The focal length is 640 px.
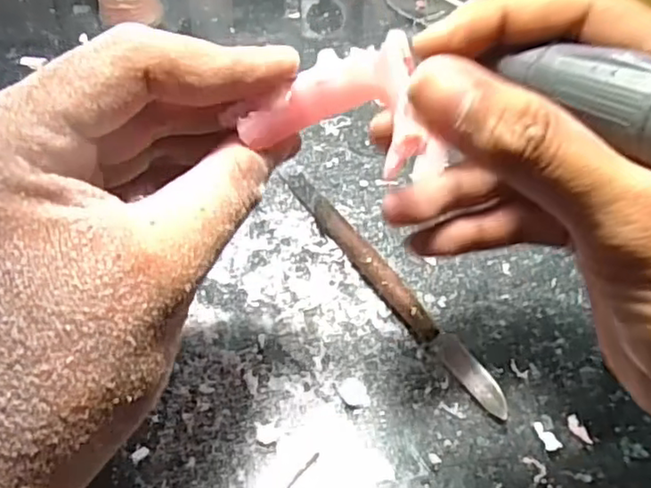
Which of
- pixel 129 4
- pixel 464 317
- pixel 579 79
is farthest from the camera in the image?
pixel 129 4

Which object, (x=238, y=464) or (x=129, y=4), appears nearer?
(x=238, y=464)

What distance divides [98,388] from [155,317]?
2.1cm

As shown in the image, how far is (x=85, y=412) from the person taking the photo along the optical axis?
0.148 m

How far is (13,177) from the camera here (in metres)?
0.140

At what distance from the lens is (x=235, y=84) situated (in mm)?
171

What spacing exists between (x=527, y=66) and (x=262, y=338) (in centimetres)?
14.9

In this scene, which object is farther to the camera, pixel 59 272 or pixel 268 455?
pixel 268 455

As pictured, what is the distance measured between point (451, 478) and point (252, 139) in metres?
0.139

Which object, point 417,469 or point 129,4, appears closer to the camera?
point 417,469

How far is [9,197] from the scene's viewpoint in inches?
5.50

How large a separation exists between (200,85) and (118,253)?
0.159ft

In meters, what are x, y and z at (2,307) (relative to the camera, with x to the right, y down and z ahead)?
(-0.072, 0.014, 0.140)

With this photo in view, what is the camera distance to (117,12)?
42.4 cm

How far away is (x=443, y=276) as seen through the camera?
0.955ft

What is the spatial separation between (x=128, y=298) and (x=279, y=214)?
0.171 m

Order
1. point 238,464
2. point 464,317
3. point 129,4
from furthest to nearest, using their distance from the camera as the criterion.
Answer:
point 129,4
point 464,317
point 238,464

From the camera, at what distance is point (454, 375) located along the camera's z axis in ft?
0.831

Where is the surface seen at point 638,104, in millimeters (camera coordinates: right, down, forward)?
(76, -34, 156)

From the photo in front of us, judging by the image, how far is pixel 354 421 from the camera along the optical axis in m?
0.242

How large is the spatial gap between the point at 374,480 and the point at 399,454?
0.045 ft

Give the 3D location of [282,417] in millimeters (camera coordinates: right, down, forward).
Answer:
(-16, 66, 242)

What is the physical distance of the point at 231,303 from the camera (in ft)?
0.912
